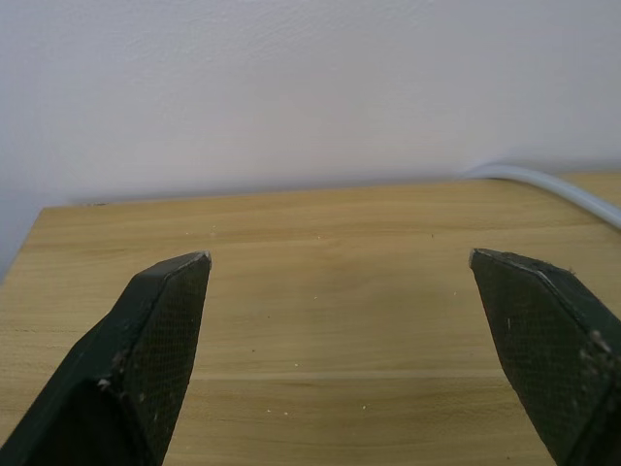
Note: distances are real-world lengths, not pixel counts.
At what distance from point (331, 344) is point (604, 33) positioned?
193 mm

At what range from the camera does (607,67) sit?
188 mm

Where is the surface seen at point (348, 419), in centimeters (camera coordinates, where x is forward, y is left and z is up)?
(14.4, -1.5, -7.2)

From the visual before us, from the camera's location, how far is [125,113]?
0.214 meters

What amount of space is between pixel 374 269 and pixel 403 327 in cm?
3.5

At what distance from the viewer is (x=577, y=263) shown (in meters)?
0.179

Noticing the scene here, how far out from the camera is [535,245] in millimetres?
190

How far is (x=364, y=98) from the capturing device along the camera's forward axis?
20.5cm

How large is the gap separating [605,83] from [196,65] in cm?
21.2

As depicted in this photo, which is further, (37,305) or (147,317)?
(37,305)

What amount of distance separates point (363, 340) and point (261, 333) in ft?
0.148

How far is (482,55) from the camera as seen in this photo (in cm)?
18.6

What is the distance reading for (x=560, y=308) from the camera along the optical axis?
0.219 ft

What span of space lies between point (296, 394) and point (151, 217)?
141 millimetres

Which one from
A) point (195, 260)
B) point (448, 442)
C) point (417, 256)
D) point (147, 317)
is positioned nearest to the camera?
point (147, 317)

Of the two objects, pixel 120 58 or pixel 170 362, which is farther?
pixel 120 58

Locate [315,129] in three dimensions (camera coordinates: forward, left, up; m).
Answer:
(0.219, -0.004, 0.058)

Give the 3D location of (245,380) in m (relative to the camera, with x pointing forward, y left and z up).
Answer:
(0.157, 0.026, -0.062)

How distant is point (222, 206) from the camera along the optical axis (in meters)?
0.232

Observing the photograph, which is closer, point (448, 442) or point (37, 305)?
point (448, 442)

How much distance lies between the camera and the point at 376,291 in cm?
17.9

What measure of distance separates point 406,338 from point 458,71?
0.135 meters

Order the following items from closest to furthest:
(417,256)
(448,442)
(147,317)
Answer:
(147,317), (448,442), (417,256)
